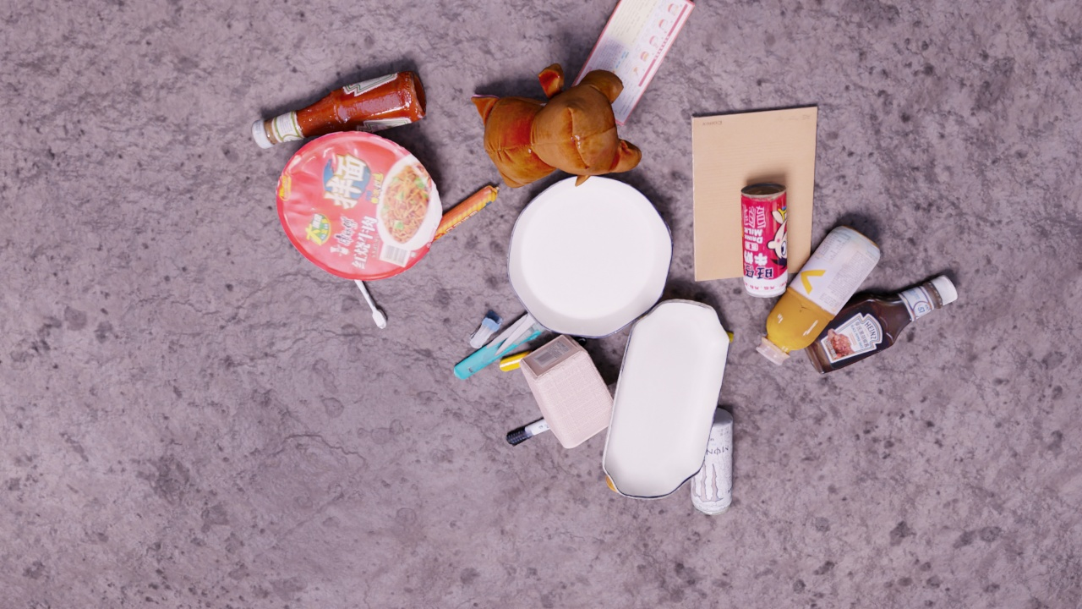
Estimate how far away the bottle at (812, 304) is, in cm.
97.4
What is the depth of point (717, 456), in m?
1.06
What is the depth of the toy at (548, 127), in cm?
88.5
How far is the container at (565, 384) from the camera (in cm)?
101.7
